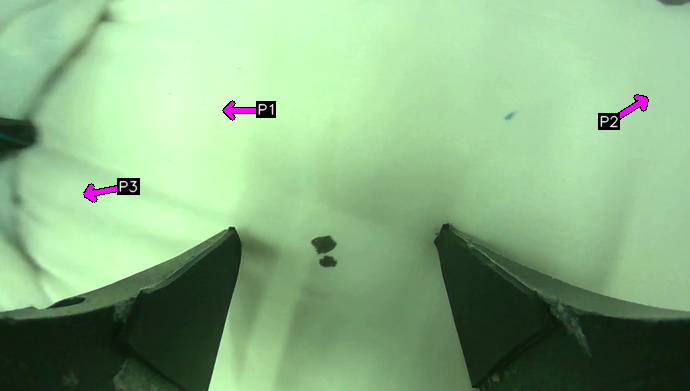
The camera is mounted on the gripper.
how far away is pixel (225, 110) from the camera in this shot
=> 0.150 metres
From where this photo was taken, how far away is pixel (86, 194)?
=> 0.160 metres
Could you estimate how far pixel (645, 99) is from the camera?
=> 0.122 metres
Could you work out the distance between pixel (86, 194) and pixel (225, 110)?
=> 0.077 metres
